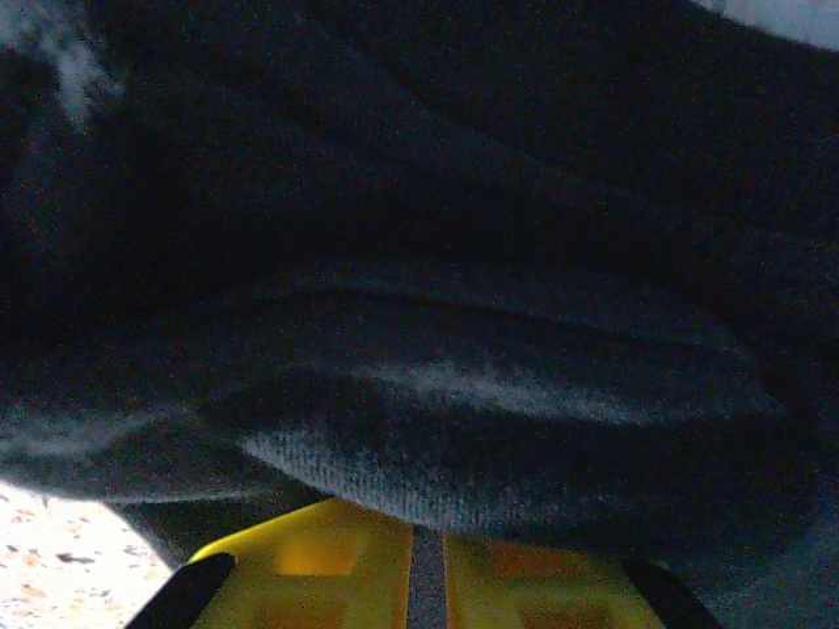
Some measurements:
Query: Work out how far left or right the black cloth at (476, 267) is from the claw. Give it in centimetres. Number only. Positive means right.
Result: 0.7
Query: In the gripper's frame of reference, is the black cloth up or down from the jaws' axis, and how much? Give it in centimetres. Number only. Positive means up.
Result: 4.7
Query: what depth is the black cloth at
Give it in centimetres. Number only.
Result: 7.0
